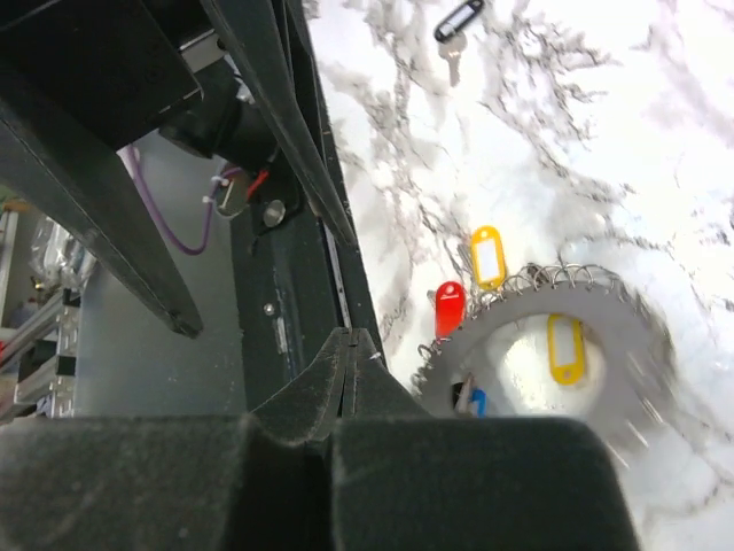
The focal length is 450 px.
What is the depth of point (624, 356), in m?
0.241
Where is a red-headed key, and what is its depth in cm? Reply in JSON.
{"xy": [450, 295], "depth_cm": 32.8}
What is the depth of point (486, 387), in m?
0.288
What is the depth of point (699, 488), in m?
0.223
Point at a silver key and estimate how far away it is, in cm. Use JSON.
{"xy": [450, 51], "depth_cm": 38.9}
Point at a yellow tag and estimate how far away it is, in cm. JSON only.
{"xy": [487, 255], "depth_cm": 32.2}
